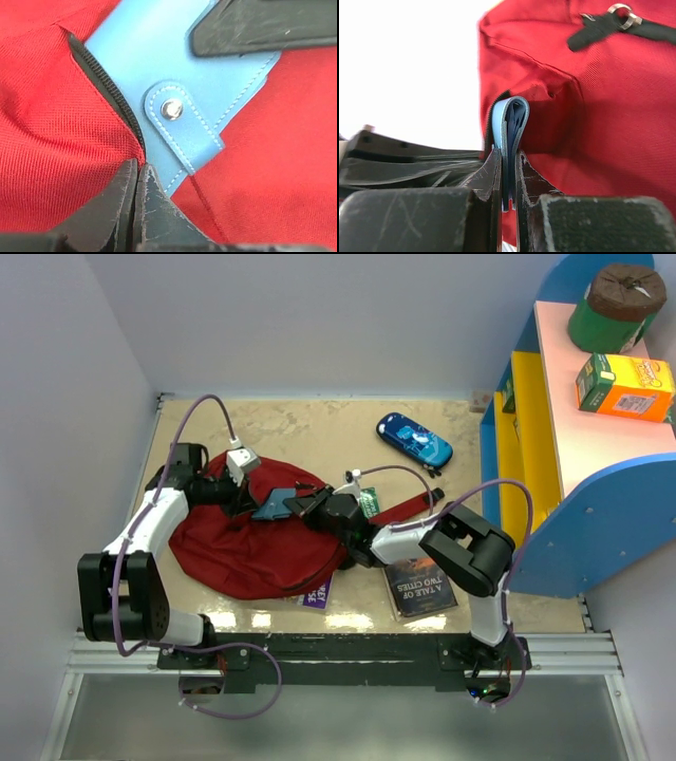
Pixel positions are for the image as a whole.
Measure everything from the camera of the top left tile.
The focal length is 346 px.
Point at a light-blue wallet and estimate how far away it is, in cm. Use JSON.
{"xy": [161, 50], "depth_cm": 16.2}
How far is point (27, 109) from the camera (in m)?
0.155
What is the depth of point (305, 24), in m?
0.146
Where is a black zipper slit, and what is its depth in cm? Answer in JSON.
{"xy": [104, 85], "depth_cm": 15.3}
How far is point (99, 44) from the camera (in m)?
0.166
